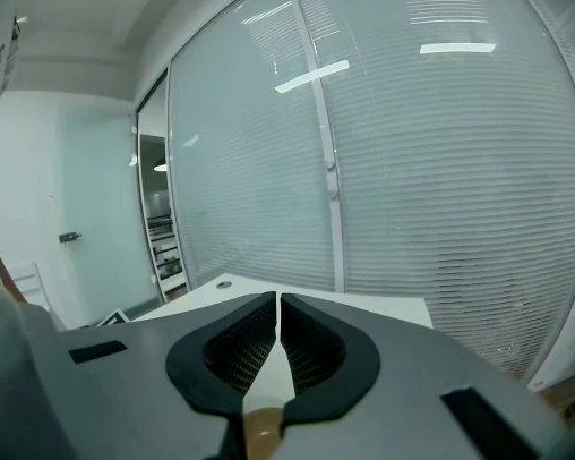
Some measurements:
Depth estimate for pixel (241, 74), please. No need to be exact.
590 millimeters
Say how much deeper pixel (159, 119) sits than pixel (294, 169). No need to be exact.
843 millimeters
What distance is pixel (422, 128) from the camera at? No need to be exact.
373 millimeters
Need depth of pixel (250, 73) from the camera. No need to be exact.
571 millimeters
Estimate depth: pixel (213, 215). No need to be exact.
851 millimeters
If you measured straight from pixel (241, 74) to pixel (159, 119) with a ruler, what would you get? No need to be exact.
1661 millimeters
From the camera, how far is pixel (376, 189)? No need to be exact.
487 millimeters
